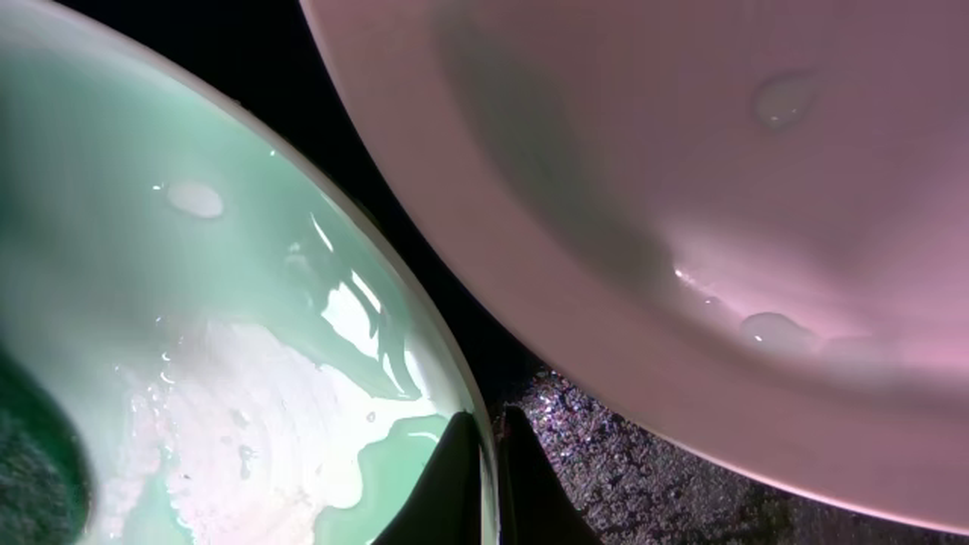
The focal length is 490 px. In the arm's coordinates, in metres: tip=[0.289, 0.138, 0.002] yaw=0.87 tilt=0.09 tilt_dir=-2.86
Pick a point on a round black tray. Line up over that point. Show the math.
Round black tray: at (636, 477)
Where the gripper would land: (482, 423)
Offset right in the picture ≈ 0.033 m
Offset up in the picture ≈ -0.013 m
Picture right, in the arm's axes = (cos(yaw), sin(yaw)) = (cos(0.87), sin(0.87)) = (0.645, 0.764)
Picture up, in the arm's axes = (-sin(yaw), cos(yaw)) = (-0.764, 0.645)
Move = offset right * picture right + offset up * picture up = 0.033 * (0.645, 0.764) + (-0.013) * (-0.764, 0.645) = (0.031, 0.017) m
Goal = tip + move = (0.289, 0.138) + (0.031, 0.017) = (0.320, 0.155) m
Length of the move = sqrt(0.031^2 + 0.017^2) = 0.035 m
Lined up to begin with (within 0.02 m)? 0.035 >= 0.02, so no
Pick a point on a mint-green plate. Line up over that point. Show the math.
Mint-green plate: at (167, 288)
Where the gripper would land: (482, 423)
Offset right in the picture ≈ -0.064 m
Offset up in the picture ≈ 0.027 m
Picture right, in the arm's axes = (cos(yaw), sin(yaw)) = (cos(0.87), sin(0.87)) = (0.645, 0.764)
Picture up, in the arm's axes = (-sin(yaw), cos(yaw)) = (-0.764, 0.645)
Move = offset right * picture right + offset up * picture up = -0.064 * (0.645, 0.764) + 0.027 * (-0.764, 0.645) = (-0.062, -0.031) m
Goal = tip + move = (0.289, 0.138) + (-0.062, -0.031) = (0.227, 0.107) m
Length of the move = sqrt((-0.062)^2 + (-0.031)^2) = 0.069 m
Lined up to begin with (within 0.02 m)? 0.069 >= 0.02, so no
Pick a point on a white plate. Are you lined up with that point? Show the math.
White plate: at (683, 180)
Where the gripper would land: (482, 423)
Offset right in the picture ≈ 0.033 m
Offset up in the picture ≈ 0.051 m
Picture right, in the arm's axes = (cos(yaw), sin(yaw)) = (cos(0.87), sin(0.87)) = (0.645, 0.764)
Picture up, in the arm's axes = (-sin(yaw), cos(yaw)) = (-0.764, 0.645)
Move = offset right * picture right + offset up * picture up = 0.033 * (0.645, 0.764) + 0.051 * (-0.764, 0.645) = (-0.018, 0.058) m
Goal = tip + move = (0.289, 0.138) + (-0.018, 0.058) = (0.271, 0.196) m
Length of the move = sqrt((-0.018)^2 + 0.058^2) = 0.061 m
Lined up (within 0.02 m)? 0.061 >= 0.02, so no
